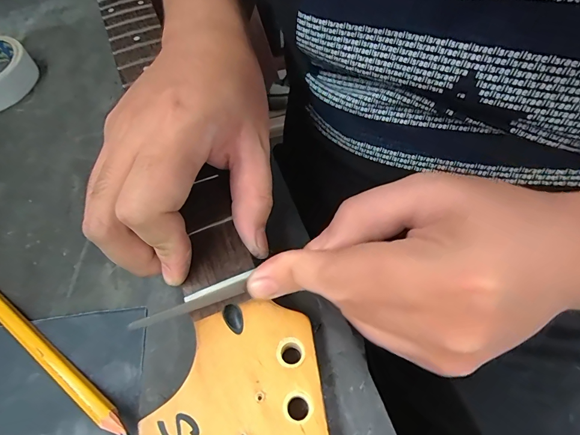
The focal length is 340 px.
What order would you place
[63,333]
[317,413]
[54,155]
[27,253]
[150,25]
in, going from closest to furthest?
[317,413], [63,333], [27,253], [54,155], [150,25]

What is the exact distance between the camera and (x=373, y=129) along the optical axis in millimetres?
266

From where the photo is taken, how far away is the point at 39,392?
168 mm

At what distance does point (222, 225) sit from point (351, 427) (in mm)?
122

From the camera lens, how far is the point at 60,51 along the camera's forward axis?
0.34m

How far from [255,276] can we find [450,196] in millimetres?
97

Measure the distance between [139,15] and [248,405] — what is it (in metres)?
0.35

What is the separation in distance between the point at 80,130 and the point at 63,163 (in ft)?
0.12

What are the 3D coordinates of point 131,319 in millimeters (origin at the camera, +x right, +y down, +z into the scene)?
(-93, 60, 194)

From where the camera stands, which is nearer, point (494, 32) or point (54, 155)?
point (494, 32)

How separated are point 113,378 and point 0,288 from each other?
10.1 cm

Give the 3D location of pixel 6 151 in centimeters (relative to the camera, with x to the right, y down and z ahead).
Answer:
(-23.4, -5.5, 26.7)

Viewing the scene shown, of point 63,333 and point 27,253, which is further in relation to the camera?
point 27,253

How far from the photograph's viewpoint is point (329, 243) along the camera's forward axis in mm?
174

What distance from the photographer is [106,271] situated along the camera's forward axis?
0.21m

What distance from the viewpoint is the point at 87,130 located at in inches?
10.88

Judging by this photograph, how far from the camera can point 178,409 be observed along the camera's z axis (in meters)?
0.16

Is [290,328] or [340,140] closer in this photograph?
[290,328]

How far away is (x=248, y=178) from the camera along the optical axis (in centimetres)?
19.0

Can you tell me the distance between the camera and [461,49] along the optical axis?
0.660ft

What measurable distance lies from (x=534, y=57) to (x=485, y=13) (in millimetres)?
34

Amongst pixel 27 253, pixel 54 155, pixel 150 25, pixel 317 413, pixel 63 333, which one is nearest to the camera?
pixel 317 413

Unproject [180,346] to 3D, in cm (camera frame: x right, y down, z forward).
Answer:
(-6.2, 7.3, 18.8)
